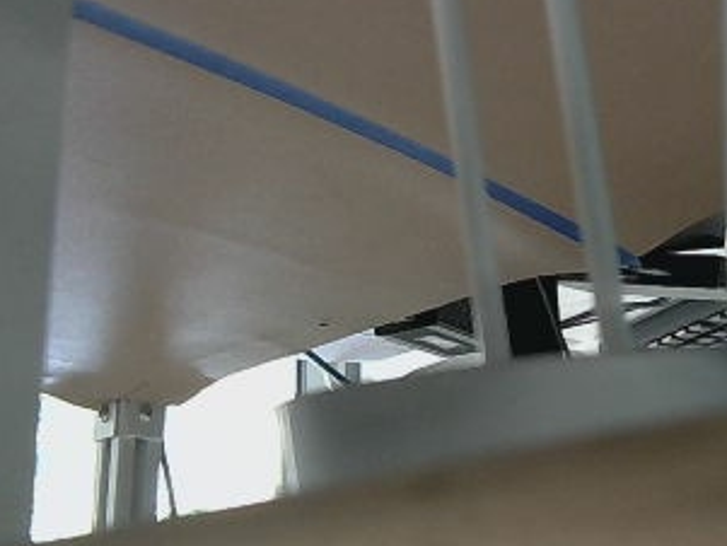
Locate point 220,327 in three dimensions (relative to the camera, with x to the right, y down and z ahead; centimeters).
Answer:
(-7.3, 2.8, 59.6)

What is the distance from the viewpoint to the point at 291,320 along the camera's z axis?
58.2 centimetres

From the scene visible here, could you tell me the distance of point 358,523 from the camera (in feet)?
0.214

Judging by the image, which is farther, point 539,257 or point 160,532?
point 539,257

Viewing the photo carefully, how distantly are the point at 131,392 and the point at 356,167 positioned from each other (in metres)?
0.353

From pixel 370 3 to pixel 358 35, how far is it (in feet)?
0.053

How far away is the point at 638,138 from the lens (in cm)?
38.2

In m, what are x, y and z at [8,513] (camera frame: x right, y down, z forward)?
(-0.036, 0.025, 0.121)

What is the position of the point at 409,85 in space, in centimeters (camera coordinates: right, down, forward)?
(1.5, -5.9, 35.1)

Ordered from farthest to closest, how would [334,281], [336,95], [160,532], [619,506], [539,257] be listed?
[334,281] → [539,257] → [336,95] → [160,532] → [619,506]

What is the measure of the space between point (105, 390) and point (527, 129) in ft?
1.357

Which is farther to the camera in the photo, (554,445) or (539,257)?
(539,257)

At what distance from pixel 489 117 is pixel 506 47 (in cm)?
4.4

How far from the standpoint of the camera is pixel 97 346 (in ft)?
2.068

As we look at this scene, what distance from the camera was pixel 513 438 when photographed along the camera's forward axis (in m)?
0.092

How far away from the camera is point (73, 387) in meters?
0.706

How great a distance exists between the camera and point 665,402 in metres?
0.093

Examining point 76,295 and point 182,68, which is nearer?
point 182,68

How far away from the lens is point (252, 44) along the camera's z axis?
331 mm

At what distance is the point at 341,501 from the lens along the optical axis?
6.8cm

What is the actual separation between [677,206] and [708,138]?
0.196ft

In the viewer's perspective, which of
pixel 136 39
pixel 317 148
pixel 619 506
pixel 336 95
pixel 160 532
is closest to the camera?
pixel 619 506

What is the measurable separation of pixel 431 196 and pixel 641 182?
81 mm
